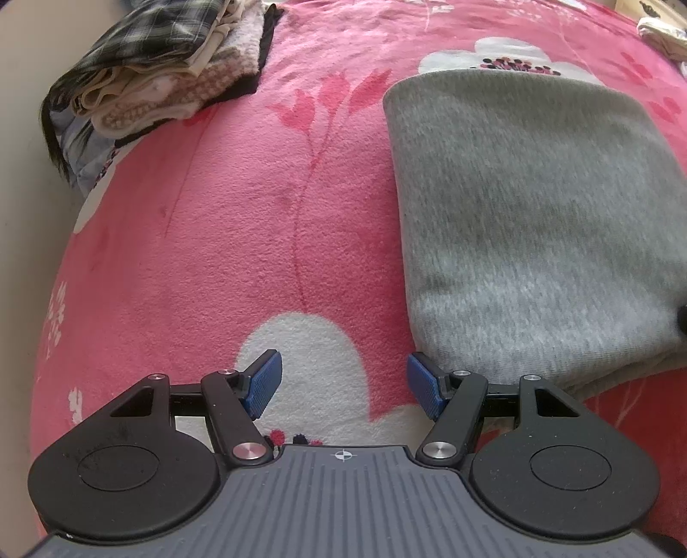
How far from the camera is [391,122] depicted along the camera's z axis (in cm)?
20.6

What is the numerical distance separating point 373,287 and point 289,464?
15.1 centimetres

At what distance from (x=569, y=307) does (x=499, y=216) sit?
0.062 metres

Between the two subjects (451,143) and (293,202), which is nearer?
(451,143)

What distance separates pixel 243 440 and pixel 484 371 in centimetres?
10.4

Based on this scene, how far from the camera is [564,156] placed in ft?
0.513

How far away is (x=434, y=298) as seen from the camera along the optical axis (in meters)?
0.158

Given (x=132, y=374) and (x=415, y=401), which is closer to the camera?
(x=415, y=401)

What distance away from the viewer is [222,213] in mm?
252

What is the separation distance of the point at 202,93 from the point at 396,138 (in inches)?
10.43

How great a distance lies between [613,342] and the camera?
4.23 inches

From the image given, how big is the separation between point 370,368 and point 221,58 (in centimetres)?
36.0

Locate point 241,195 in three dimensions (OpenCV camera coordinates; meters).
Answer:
(-0.086, -0.078, 0.256)

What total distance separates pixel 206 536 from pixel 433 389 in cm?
8.4

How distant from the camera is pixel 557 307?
0.129m

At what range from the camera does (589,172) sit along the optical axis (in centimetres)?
14.8

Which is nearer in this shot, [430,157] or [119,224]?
[430,157]

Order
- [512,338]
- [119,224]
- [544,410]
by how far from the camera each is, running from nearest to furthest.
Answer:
[544,410], [512,338], [119,224]

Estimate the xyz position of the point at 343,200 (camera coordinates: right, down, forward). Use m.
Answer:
(-0.001, -0.065, 0.234)

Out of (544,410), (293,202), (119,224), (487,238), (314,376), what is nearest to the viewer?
(544,410)

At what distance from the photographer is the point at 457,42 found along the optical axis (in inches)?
11.95

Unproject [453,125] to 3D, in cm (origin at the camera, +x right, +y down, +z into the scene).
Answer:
(6.9, -10.3, 17.9)

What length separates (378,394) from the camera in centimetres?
18.0
